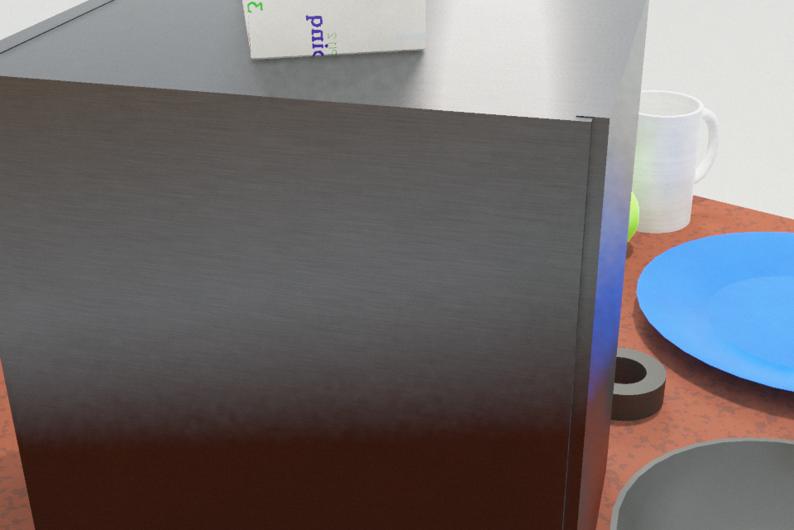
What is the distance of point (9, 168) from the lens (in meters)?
0.41

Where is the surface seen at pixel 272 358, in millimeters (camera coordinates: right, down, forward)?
(-47, 36, 419)

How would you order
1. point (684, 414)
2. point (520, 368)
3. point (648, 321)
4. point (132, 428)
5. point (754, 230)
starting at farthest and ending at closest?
point (754, 230) → point (648, 321) → point (684, 414) → point (132, 428) → point (520, 368)

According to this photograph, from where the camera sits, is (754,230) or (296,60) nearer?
(296,60)

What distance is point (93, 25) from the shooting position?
1.506ft

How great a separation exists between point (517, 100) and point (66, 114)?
6.37 inches

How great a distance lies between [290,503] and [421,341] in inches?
3.97

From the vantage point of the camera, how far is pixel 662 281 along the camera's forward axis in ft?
2.65

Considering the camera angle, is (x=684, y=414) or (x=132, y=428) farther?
(x=684, y=414)

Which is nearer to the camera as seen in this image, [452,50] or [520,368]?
[520,368]

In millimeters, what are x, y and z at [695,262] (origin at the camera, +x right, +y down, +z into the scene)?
(227, -2, 839)

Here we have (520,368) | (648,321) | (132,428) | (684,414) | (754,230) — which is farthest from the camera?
(754,230)

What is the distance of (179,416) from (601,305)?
174mm

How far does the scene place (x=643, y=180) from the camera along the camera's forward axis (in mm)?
900

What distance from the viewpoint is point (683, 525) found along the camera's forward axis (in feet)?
1.85

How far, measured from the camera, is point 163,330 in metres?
0.43

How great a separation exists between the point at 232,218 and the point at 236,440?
0.10 m

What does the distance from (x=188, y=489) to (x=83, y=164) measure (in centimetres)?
14.5

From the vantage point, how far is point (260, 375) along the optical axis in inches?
16.70

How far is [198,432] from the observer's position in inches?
17.55

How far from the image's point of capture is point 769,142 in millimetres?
3359

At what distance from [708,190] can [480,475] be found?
2756mm

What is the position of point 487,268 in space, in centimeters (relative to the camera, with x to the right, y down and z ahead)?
(3.1, 0.1, 37.7)
